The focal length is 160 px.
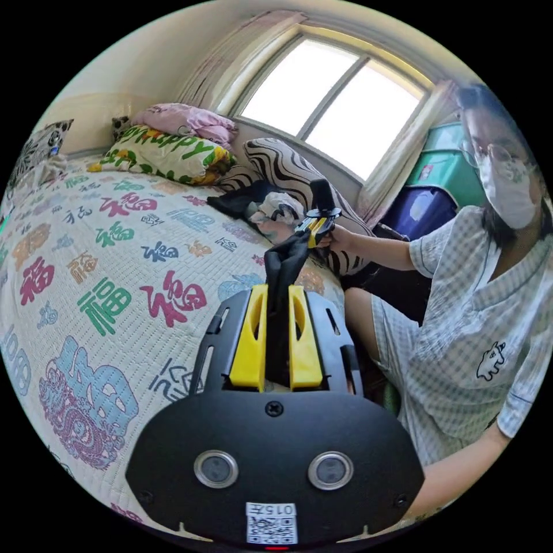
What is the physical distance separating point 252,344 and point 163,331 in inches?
8.47

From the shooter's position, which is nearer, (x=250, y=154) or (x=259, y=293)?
(x=259, y=293)

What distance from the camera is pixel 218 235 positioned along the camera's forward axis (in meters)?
0.47

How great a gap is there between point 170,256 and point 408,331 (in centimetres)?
70.7

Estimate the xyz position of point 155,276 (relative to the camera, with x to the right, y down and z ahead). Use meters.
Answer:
(-0.237, -0.011, 0.256)

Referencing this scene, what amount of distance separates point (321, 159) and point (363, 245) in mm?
969

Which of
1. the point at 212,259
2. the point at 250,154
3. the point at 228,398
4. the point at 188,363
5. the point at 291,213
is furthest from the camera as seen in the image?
the point at 250,154

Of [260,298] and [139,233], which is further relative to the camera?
[139,233]

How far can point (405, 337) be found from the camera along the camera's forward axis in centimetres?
40.4

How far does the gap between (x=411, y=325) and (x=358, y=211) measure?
878mm

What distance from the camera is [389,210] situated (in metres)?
0.84

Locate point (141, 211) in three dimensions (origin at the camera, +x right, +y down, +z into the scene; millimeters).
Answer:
(-419, -214, 355)

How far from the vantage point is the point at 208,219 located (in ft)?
1.69

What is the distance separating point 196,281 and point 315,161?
117.9 cm

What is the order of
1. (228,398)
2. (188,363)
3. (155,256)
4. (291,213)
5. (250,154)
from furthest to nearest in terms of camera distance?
(250,154)
(291,213)
(155,256)
(188,363)
(228,398)

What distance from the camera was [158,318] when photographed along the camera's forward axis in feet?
0.70

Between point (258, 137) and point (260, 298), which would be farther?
point (258, 137)

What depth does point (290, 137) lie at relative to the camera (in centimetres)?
95.1

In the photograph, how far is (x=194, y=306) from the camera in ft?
0.88

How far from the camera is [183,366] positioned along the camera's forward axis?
18.9 centimetres

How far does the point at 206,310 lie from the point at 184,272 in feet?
0.34

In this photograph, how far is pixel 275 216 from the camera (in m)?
0.62

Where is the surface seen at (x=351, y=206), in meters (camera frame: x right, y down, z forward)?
(0.528, -0.557, 1.046)
